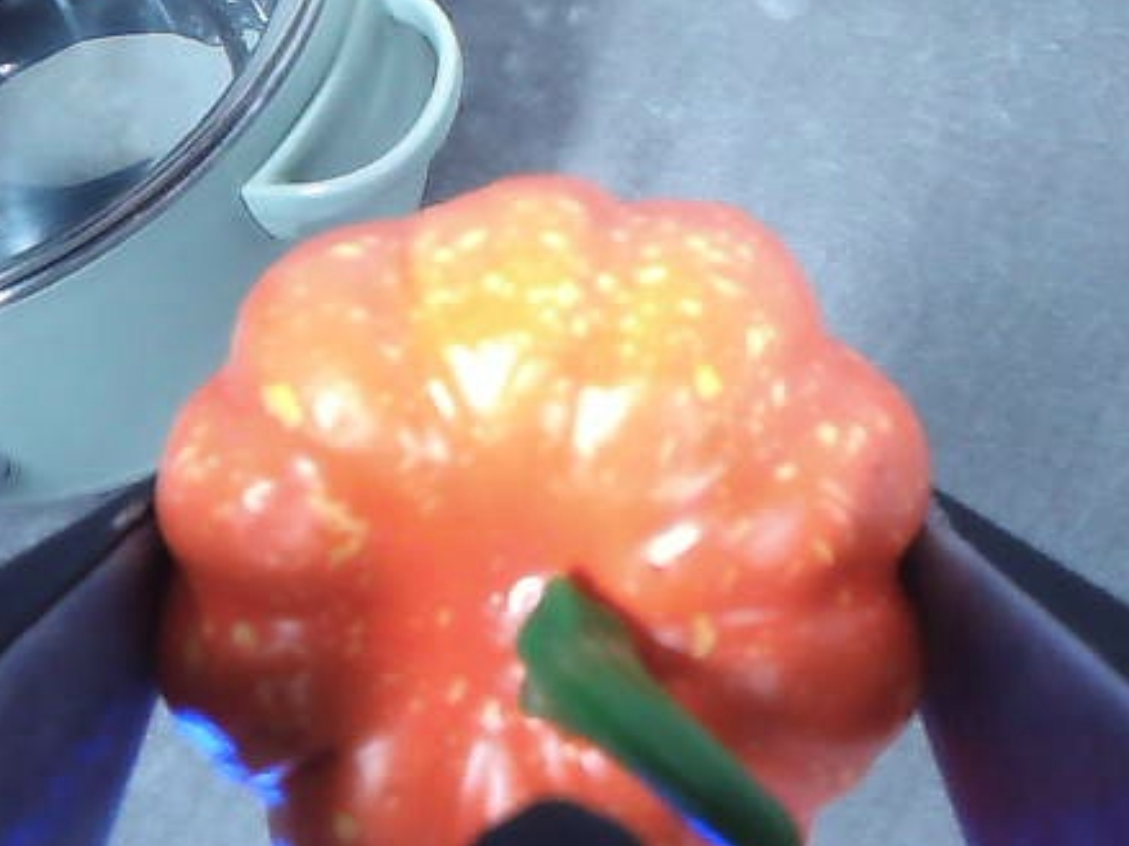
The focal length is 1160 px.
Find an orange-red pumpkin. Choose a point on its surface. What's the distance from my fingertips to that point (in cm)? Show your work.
Where the fingertips would meet: pixel (536, 502), depth: about 13.4 cm
Orange-red pumpkin: pixel (543, 538), depth: about 10.4 cm
Ahead = object depth - fingertip depth = 10.4 - 13.4 = -3.0 cm
Right of the fingertips: about 0.1 cm
Down from the fingertips: about -0.3 cm
Straight-line distance = sqrt(ahead^2 + right^2 + down^2) = sqrt((-3.0)^2 + 0.1^2 + (-0.3)^2) = 3.0 cm
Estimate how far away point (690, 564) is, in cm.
10.4
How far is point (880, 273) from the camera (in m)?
0.39
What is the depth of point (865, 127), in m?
0.41
